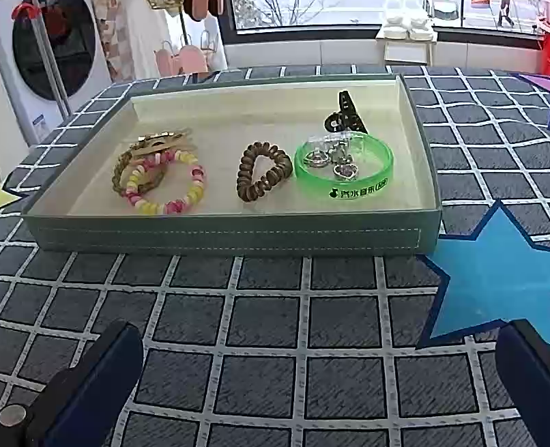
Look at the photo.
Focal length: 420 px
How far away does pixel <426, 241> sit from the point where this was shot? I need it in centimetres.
23.4 cm

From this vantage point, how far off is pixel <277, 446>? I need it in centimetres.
16.7 cm

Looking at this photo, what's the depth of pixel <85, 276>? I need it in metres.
0.268 m

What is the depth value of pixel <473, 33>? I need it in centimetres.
169.9 cm

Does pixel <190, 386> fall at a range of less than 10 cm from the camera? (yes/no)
No

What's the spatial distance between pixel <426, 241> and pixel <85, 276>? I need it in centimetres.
22.3 cm

